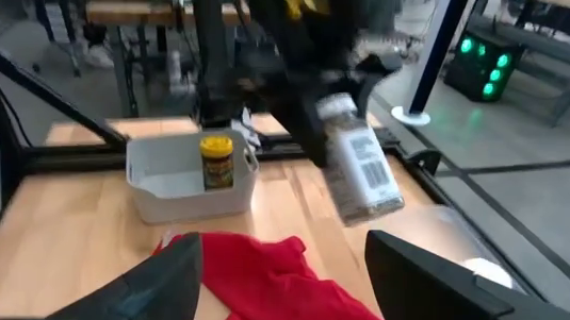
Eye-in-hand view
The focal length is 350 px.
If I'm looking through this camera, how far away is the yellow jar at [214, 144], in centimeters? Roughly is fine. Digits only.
51
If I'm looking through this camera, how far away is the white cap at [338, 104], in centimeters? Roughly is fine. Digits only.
29
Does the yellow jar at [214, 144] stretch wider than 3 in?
no
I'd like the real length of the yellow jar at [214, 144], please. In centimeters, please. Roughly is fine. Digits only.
8
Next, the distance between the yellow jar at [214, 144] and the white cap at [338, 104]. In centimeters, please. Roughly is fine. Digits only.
25
